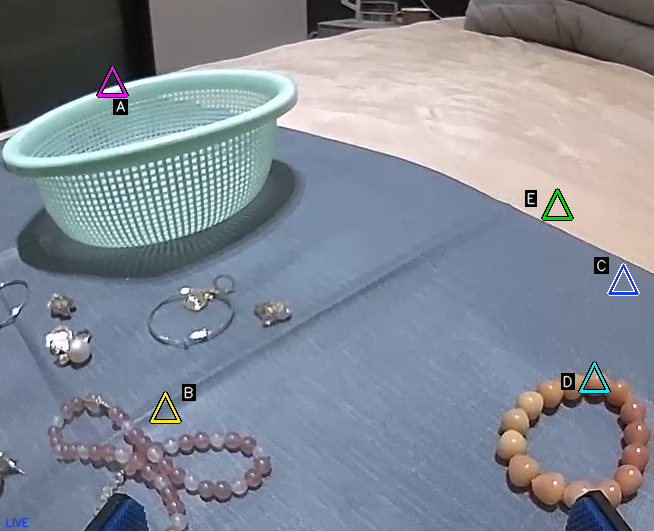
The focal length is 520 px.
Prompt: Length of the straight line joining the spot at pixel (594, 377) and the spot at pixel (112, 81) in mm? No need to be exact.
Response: About 1915 mm

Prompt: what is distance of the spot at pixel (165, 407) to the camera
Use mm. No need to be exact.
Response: About 205 mm

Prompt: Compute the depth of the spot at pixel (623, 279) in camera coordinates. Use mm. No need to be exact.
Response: About 279 mm

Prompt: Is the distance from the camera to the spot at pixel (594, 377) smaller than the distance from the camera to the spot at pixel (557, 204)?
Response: Yes

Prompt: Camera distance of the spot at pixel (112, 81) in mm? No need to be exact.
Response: About 1726 mm

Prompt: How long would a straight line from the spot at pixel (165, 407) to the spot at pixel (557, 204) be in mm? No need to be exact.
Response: About 299 mm

